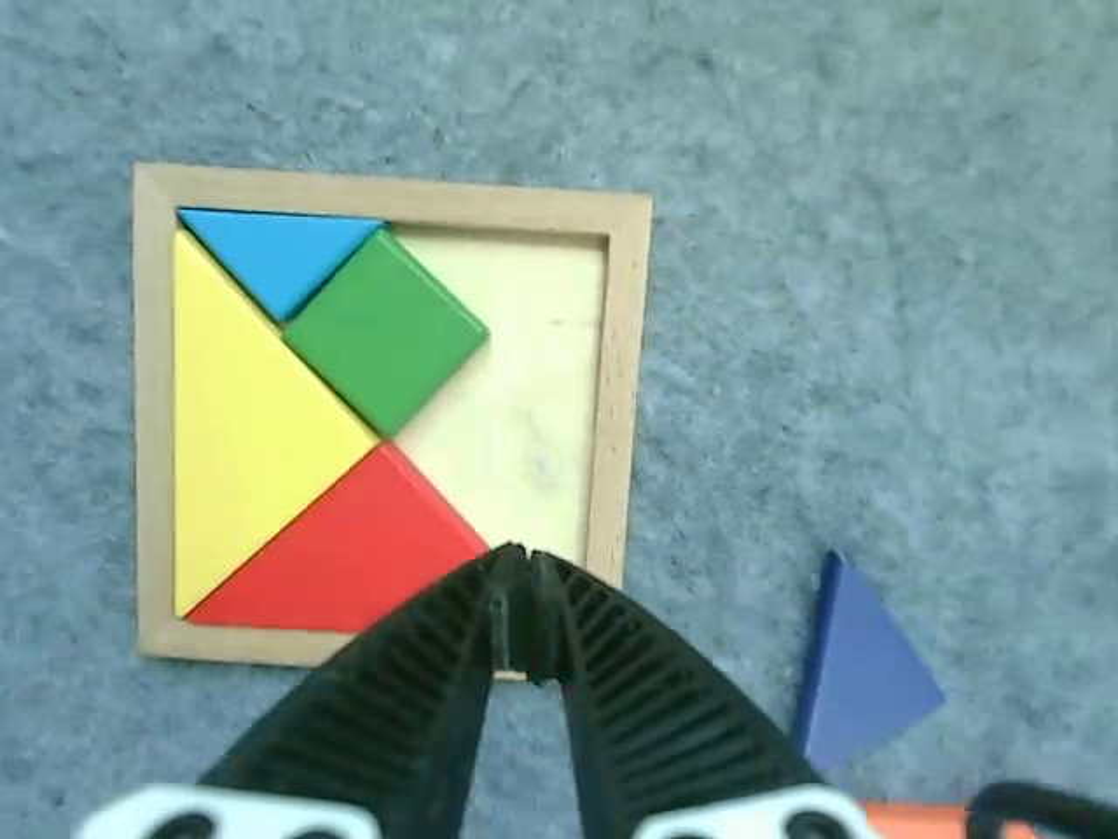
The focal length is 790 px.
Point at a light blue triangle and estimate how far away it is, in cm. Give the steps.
Pixel: (271, 250)
Edges: (275, 318), (281, 214)
Apparent span = √((281 − 275)² + (318 − 214)²) = 104 px
True span ≈ 2.5 cm
Depth = focal length × true span / apparent span = 790 × 2.5 / 104 = 19.0 cm
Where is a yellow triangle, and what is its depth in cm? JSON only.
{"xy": [245, 420], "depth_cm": 19.6}
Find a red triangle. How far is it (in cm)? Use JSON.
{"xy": [341, 560], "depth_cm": 19.7}
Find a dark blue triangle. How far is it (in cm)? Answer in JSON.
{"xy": [860, 673], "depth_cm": 19.8}
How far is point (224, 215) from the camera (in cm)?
19.1
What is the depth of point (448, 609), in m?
0.110
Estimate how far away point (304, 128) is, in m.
0.195
